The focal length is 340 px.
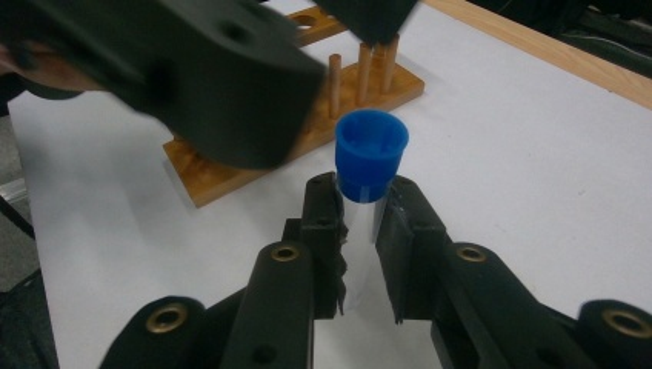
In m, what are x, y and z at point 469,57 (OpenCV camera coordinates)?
(0.165, -0.144, 0.380)

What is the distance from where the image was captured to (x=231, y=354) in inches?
1.86

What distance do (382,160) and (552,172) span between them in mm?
271

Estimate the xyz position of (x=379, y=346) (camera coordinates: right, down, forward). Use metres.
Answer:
(0.031, 0.093, 0.191)

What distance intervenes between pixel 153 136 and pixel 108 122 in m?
0.053

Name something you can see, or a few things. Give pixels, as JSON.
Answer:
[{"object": "wooden rack", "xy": [308, 134]}, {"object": "clear blue-capped tube", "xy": [369, 163]}]

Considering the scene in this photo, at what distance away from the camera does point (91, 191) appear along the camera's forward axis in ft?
0.866

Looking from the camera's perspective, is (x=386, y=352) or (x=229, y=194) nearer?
(x=386, y=352)

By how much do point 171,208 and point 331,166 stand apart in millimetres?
129

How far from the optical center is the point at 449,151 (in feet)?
0.941

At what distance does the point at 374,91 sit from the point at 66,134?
28.8 cm

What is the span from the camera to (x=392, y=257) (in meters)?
0.084

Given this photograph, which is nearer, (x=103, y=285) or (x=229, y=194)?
(x=103, y=285)

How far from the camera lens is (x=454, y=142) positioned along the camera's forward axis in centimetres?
29.4

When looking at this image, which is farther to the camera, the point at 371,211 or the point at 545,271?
the point at 545,271

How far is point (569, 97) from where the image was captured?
33.2 cm

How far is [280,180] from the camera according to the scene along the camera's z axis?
26.9 centimetres

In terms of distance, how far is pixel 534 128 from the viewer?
0.997 feet
